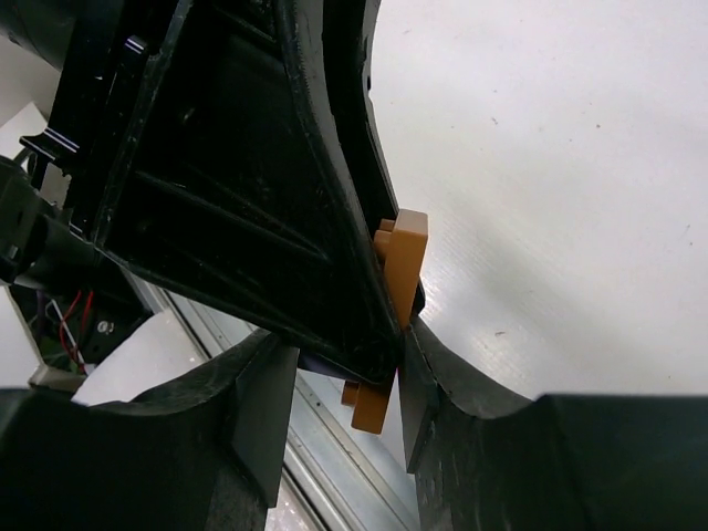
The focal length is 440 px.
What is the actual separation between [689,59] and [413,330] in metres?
0.363

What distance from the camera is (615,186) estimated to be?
1.014ft

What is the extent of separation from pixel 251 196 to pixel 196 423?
60 millimetres

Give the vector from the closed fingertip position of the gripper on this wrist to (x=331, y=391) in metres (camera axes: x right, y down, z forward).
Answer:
(-0.018, 0.074, 0.165)

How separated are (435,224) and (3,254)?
0.317 metres

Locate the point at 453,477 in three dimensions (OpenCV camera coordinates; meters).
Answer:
(0.012, 0.029, 0.057)

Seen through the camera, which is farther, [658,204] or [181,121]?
[658,204]

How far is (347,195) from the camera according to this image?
104 millimetres

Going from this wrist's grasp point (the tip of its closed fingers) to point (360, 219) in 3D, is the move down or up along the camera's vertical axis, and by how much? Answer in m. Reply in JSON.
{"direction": "up", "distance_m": 0.030}

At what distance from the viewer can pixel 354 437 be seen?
0.980 ft

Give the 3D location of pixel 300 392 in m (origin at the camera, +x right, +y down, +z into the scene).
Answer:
(-0.047, 0.096, 0.322)

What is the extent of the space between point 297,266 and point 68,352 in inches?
15.37

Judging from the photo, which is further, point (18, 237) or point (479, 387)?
point (18, 237)

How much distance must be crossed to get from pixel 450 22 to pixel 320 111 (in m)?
0.386

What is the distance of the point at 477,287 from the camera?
310 mm

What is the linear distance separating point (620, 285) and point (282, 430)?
0.254 m

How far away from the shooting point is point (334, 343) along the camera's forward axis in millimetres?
115

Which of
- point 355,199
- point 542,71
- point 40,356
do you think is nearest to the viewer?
point 355,199

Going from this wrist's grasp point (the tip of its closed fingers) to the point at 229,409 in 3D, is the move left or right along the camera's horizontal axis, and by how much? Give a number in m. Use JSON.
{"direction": "left", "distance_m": 0.017}

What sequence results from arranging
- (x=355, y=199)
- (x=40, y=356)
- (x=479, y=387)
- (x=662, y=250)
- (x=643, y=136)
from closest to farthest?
1. (x=479, y=387)
2. (x=355, y=199)
3. (x=662, y=250)
4. (x=643, y=136)
5. (x=40, y=356)

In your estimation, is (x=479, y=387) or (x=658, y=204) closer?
(x=479, y=387)

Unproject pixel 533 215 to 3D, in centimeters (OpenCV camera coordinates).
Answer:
(12.5, -3.5, 31.8)

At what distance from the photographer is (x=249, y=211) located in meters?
0.107

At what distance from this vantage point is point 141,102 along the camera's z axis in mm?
91

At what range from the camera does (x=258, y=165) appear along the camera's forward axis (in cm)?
10.4

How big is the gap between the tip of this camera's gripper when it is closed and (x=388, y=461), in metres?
0.178

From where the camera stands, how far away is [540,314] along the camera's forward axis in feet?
0.954
